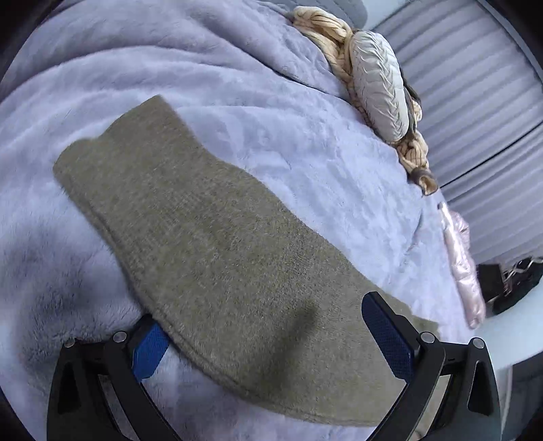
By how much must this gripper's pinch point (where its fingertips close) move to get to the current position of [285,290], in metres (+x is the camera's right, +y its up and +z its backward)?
(0.007, 0.001, 0.014)

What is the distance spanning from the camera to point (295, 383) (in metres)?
0.095

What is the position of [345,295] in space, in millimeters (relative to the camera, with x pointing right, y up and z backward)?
(55, -48, -146)

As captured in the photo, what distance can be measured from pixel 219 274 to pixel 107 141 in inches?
3.76

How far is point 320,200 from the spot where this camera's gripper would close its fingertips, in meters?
0.085

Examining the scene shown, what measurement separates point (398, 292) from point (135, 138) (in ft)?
0.895

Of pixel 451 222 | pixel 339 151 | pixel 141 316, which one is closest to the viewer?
pixel 141 316

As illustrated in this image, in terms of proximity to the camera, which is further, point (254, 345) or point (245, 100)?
point (245, 100)

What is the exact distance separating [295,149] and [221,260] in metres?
0.129

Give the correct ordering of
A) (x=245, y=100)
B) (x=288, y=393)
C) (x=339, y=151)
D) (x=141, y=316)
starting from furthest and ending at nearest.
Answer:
(x=339, y=151) → (x=245, y=100) → (x=288, y=393) → (x=141, y=316)

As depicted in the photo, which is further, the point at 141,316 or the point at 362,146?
the point at 362,146

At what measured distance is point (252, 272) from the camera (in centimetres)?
10.9

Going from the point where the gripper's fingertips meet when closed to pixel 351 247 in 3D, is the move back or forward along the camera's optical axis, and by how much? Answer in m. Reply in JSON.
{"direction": "forward", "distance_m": 0.044}

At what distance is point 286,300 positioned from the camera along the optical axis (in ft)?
0.376

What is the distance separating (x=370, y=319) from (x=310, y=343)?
0.131 ft

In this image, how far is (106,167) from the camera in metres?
0.076

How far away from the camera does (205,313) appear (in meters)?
0.086

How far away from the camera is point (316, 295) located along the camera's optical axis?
12.9 cm

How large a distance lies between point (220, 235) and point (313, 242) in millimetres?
69

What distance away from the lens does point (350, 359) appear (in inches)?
4.83

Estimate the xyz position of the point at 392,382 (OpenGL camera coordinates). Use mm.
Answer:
(110, -140, -132)

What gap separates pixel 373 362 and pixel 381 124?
1.800 feet

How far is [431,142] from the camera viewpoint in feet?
3.923

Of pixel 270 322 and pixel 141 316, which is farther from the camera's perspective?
pixel 270 322

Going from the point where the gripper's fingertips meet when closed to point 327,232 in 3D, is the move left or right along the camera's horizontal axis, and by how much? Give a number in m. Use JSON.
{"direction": "right", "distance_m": 0.043}

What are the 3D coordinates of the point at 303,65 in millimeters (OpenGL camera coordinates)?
(62, 333, -320)

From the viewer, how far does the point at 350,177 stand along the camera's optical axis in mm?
240
